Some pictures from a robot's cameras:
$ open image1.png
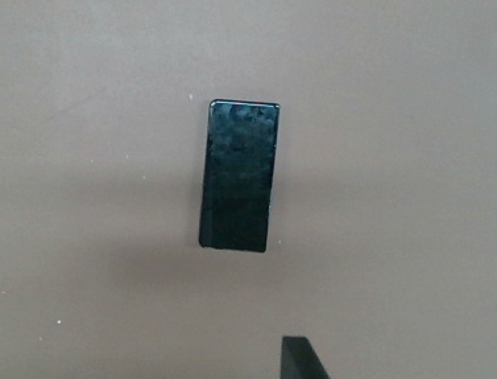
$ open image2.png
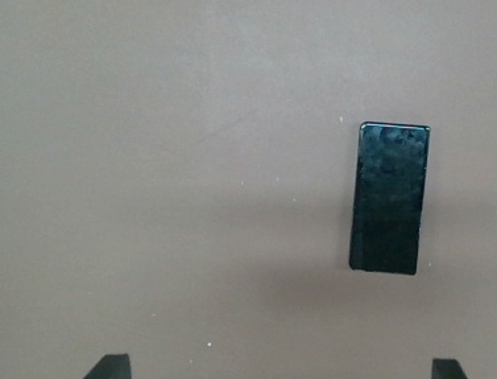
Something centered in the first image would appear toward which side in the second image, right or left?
right
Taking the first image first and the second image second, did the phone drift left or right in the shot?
right
